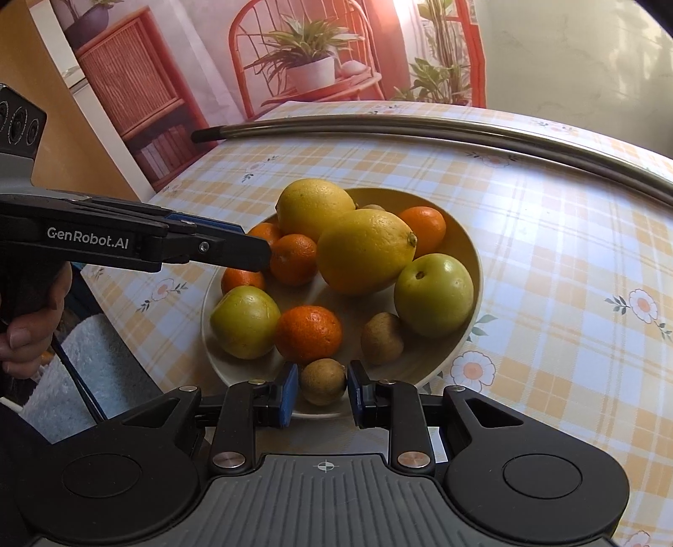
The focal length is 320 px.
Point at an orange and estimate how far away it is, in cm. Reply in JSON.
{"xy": [309, 333], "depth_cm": 17.5}
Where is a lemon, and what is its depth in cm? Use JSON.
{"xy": [365, 249], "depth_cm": 18.6}
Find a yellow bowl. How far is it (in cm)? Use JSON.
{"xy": [424, 357], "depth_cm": 16.7}
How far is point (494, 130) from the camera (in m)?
0.279
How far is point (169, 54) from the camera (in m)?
0.504
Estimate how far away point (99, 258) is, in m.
0.101
